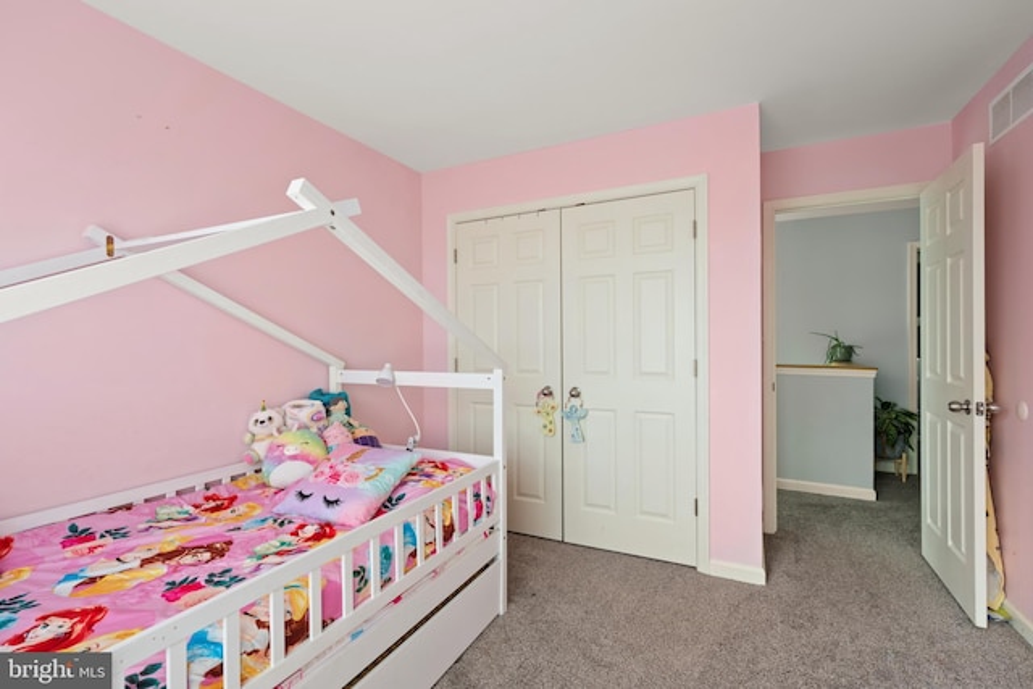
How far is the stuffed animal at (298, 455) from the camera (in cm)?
192.0
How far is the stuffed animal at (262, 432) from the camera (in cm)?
207.0
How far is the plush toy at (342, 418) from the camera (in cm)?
226.8
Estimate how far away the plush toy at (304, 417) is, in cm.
217.8
